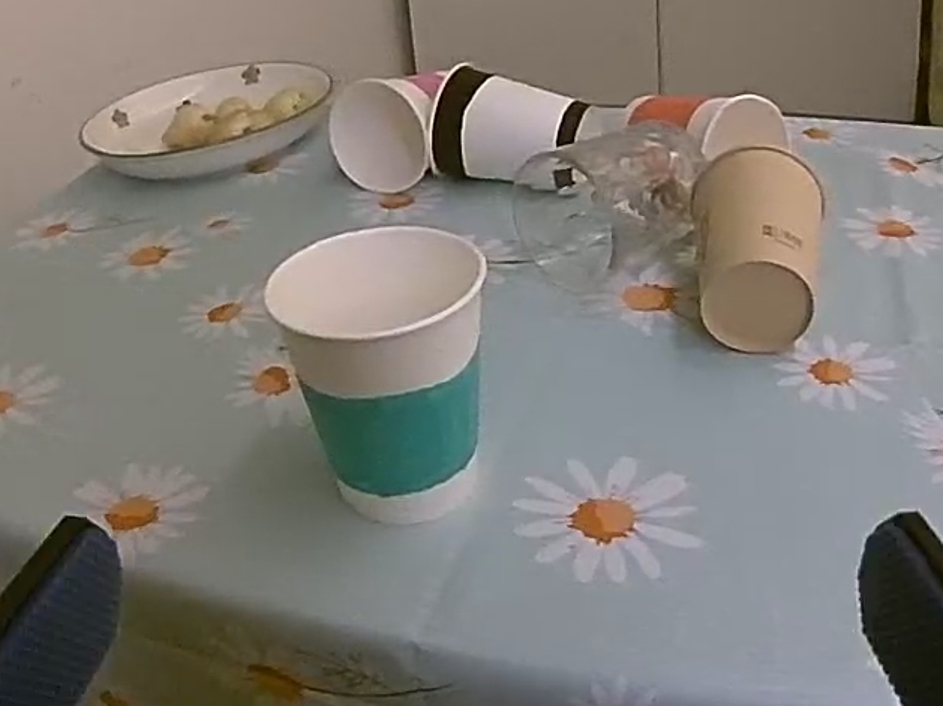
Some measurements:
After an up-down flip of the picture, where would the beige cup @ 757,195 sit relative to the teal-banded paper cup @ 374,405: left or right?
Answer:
right
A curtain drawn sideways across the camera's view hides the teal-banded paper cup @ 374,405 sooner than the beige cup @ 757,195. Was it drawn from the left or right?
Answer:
left
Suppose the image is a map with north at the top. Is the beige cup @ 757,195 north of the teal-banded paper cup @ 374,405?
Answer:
yes
